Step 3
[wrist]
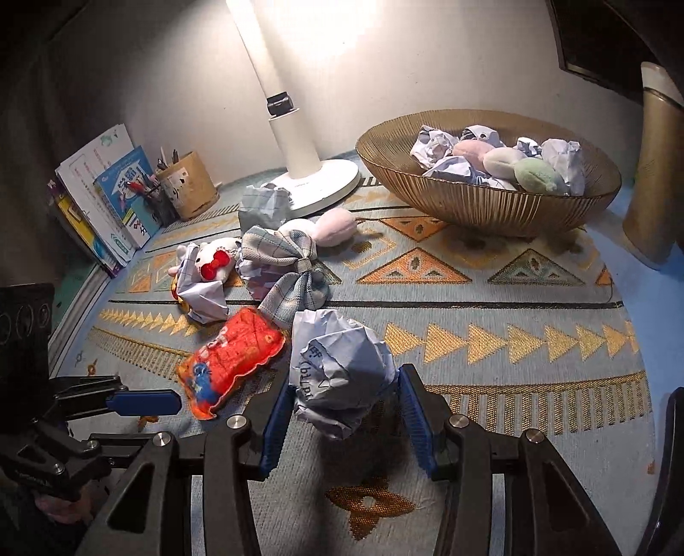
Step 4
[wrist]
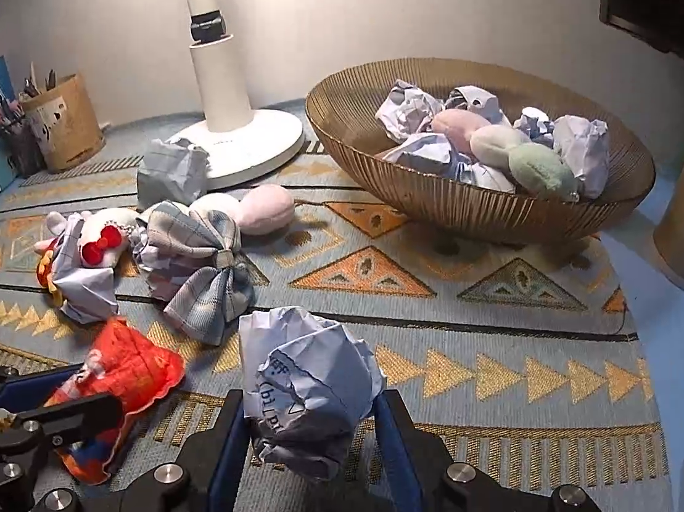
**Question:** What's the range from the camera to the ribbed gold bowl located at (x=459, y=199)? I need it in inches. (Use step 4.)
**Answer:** Approximately 6.5 in.

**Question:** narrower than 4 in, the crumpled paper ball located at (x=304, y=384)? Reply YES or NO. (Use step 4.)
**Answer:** YES

